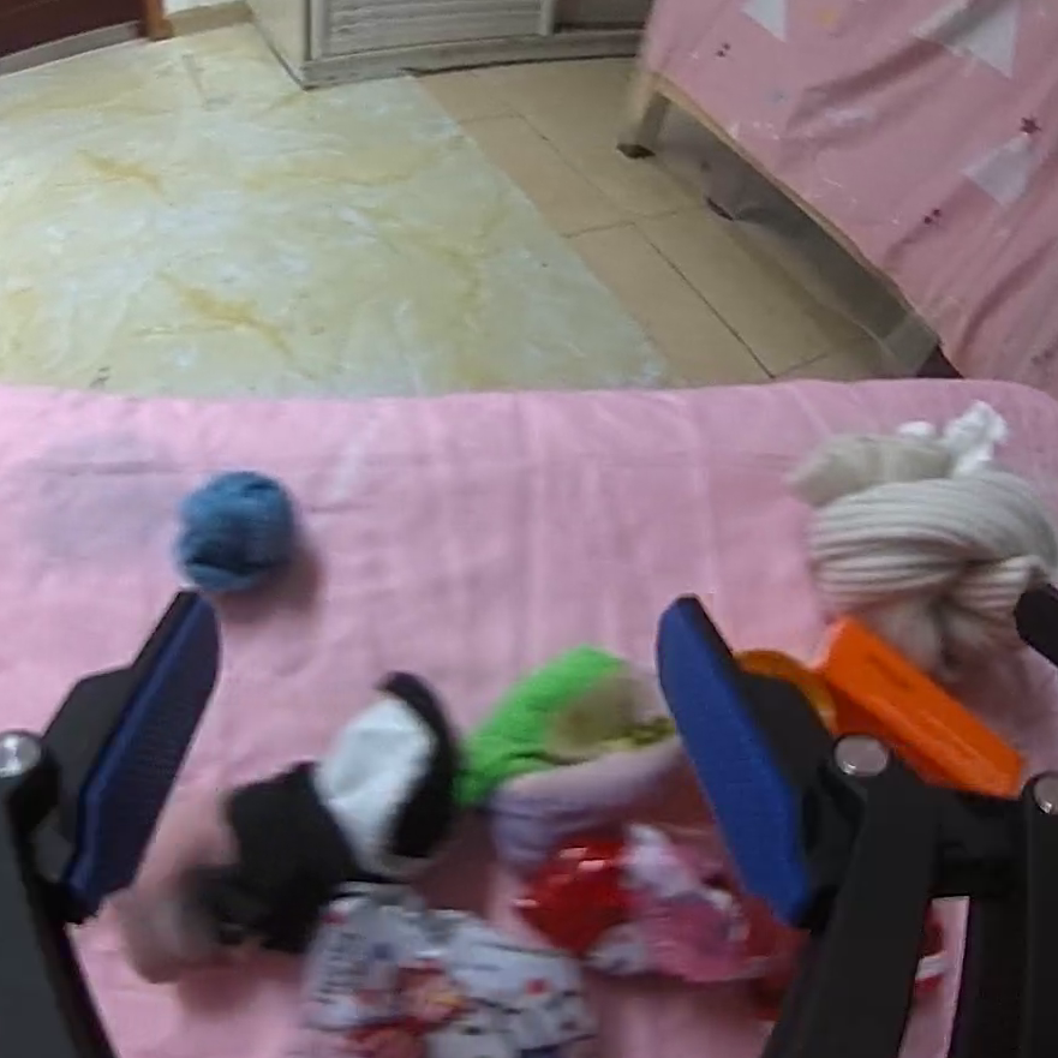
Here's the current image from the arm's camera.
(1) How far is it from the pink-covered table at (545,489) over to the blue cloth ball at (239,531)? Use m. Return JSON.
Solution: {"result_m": 0.100}
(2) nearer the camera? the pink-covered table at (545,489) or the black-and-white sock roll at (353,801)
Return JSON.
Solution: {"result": "black-and-white sock roll"}
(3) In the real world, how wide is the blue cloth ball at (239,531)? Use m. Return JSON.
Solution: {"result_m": 0.036}
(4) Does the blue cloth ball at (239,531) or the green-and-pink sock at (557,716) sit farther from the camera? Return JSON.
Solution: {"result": "blue cloth ball"}
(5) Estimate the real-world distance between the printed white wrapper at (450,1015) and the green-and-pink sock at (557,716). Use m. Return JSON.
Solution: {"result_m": 0.076}
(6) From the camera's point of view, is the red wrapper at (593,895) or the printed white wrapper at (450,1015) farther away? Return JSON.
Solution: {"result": "red wrapper"}
